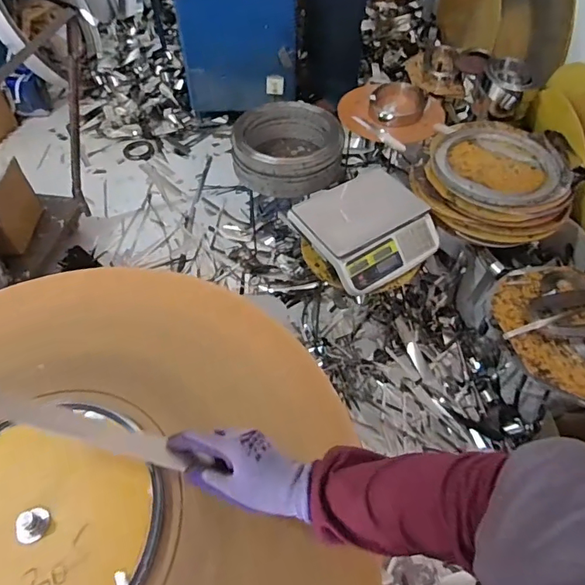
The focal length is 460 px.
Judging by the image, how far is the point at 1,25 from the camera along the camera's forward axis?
2.114 meters

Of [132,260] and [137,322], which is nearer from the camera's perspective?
[137,322]

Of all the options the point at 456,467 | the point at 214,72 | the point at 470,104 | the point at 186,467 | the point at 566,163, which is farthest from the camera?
the point at 214,72

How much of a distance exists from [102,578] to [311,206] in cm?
98.0

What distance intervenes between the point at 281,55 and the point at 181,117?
0.632m

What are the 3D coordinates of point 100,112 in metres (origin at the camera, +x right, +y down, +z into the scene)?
(-1.081, -1.013, 2.493)

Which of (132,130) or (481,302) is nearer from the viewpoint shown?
(481,302)

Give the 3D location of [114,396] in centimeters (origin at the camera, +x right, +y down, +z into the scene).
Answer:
(-26.2, 15.0, 69.3)

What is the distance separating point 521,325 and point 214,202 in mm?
1377

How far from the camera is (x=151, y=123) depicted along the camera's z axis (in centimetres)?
242.7

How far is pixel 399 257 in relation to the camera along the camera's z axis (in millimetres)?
1300

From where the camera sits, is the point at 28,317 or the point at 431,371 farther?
the point at 431,371

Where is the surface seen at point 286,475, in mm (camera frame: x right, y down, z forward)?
(-8, 190, 511)

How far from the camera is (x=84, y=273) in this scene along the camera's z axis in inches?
32.86

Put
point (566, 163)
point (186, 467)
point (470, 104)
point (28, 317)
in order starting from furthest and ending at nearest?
point (470, 104) > point (566, 163) > point (28, 317) > point (186, 467)

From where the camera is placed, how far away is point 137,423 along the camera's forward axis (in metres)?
0.675

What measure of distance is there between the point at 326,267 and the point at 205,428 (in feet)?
2.343

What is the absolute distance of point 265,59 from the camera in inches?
87.84

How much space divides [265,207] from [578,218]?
1173 millimetres

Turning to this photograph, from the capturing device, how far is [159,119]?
2.433 m

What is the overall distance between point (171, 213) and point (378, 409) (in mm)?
1205

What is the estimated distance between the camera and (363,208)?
1293 mm

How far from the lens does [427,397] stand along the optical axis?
154.6 centimetres
